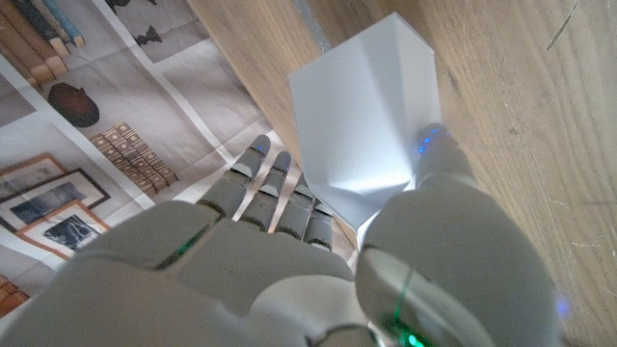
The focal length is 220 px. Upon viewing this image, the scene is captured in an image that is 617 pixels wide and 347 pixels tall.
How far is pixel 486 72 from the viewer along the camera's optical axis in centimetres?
20.0

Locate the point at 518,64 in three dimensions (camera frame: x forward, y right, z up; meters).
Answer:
(0.183, 0.175, 0.092)

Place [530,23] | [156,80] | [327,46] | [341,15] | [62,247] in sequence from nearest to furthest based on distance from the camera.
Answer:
[530,23] < [341,15] < [327,46] < [62,247] < [156,80]

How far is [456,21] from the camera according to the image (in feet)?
0.632

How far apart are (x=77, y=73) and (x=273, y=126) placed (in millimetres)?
335

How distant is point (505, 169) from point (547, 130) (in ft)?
0.165

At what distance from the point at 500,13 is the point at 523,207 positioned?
0.632 ft

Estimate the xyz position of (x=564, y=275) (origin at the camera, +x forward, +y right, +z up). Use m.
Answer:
(0.263, 0.307, -0.106)

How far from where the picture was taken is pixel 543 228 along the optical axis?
0.813 ft

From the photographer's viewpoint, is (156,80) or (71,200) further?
(156,80)

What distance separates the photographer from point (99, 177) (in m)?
0.349

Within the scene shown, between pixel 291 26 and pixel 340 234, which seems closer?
pixel 291 26

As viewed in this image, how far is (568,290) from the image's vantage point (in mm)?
271

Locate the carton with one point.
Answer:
(365, 121)

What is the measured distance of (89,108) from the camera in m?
0.358

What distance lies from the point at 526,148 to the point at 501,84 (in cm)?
6.7

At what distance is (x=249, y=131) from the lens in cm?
48.7

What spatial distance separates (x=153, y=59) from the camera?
411 mm
